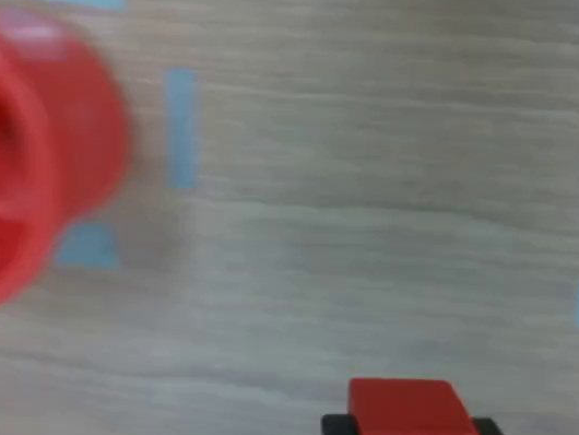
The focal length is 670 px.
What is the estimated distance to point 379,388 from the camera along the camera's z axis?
0.540 feet

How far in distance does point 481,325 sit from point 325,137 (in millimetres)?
90

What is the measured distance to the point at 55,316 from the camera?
277 millimetres

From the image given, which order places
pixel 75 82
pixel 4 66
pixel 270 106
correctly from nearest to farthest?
pixel 4 66 → pixel 75 82 → pixel 270 106

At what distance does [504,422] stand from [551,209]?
0.086 meters

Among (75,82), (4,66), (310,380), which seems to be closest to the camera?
(4,66)

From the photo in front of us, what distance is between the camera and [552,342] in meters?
0.245

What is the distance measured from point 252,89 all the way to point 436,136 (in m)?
0.065

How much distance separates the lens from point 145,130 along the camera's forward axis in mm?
244

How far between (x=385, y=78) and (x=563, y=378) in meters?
0.128

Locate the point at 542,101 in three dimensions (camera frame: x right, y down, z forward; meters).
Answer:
(0.081, -0.037, 0.219)

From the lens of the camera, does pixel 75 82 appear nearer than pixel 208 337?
Yes

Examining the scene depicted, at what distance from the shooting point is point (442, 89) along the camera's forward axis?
223 millimetres

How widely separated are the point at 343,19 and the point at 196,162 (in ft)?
0.239

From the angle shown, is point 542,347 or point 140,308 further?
point 140,308

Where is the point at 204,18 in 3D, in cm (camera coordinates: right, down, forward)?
(-2.9, -6.8, 22.8)

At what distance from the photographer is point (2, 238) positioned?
0.244m

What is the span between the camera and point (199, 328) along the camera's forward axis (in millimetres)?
268

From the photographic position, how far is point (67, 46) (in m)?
0.223

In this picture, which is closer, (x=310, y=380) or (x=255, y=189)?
(x=255, y=189)

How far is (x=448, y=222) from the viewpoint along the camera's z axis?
0.777 feet

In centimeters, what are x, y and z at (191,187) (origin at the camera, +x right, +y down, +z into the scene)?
(-3.7, -1.1, 24.9)

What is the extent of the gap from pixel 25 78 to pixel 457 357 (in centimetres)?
17.7
